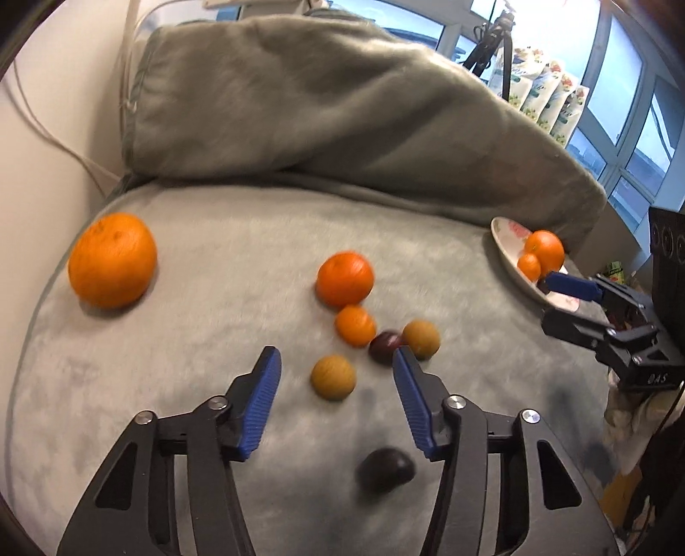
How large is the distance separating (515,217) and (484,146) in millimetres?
165

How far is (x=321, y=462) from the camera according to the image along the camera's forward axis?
0.380 ft

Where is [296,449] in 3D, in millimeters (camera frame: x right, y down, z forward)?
(-22, 87, 118)

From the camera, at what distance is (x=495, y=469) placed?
12.3cm

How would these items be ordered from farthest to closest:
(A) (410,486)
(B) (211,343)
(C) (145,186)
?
(C) (145,186)
(B) (211,343)
(A) (410,486)

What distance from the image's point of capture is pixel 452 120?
241 mm

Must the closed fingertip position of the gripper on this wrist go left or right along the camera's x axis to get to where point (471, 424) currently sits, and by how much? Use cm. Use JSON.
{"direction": "right", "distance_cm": 3.9}

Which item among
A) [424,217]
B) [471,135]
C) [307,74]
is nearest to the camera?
[307,74]

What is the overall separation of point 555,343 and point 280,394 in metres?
0.303

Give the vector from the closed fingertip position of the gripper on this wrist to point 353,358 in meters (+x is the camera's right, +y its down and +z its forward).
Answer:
(0.011, 0.014, 0.036)

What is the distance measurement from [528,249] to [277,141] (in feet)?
1.135

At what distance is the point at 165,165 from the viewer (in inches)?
8.36

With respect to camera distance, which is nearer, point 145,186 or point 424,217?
point 145,186

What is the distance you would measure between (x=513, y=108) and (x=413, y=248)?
0.251 metres

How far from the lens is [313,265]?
213 millimetres

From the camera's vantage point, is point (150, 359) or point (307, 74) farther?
point (307, 74)

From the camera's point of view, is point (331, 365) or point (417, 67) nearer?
point (331, 365)

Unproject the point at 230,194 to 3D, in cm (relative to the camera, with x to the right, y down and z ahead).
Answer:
(-11.3, -9.5, 25.0)

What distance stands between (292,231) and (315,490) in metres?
0.204

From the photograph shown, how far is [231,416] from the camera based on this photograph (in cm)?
6.9

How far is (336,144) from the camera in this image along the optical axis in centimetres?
24.7

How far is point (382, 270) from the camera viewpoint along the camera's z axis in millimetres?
229

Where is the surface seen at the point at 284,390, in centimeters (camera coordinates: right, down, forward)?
(-3.0, 6.1, 14.0)

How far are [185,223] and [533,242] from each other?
41.8cm

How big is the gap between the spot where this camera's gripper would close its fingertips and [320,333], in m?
0.044

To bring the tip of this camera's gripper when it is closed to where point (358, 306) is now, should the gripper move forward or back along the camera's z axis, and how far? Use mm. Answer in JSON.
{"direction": "forward", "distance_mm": 66}

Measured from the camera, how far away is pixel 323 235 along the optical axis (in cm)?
24.0
